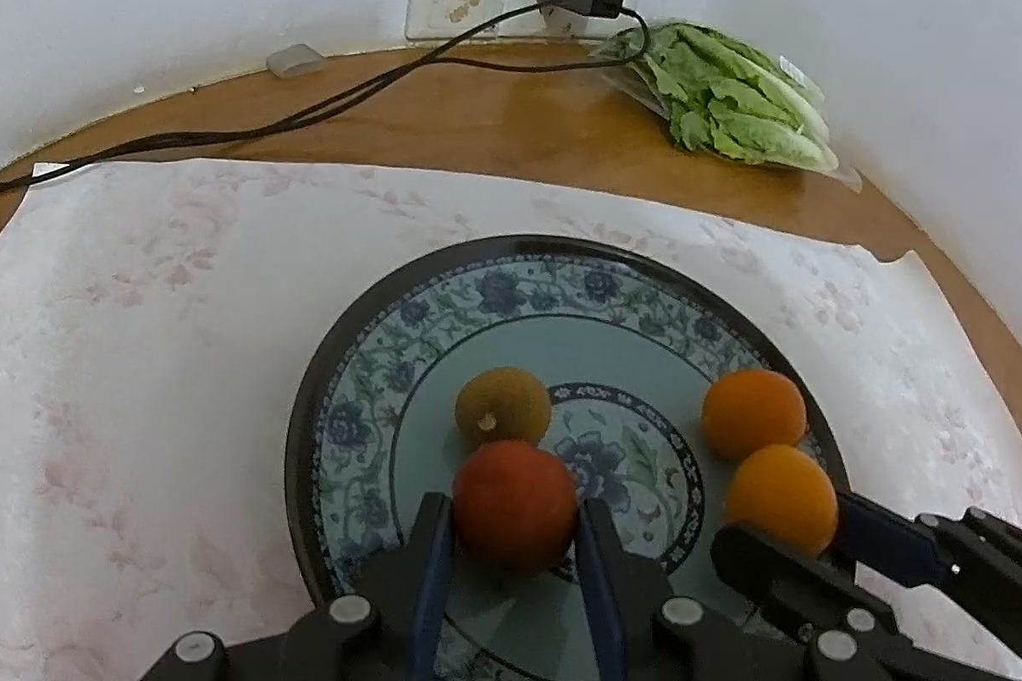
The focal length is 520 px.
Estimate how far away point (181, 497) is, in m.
0.119
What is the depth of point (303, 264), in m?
0.181
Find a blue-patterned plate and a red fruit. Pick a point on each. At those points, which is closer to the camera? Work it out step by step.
Blue-patterned plate: at (627, 345), depth: about 18.3 cm
Red fruit: at (514, 501), depth: about 10.8 cm
Depths: 10.8 < 18.3
Closer to the camera: red fruit
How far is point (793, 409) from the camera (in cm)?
14.5
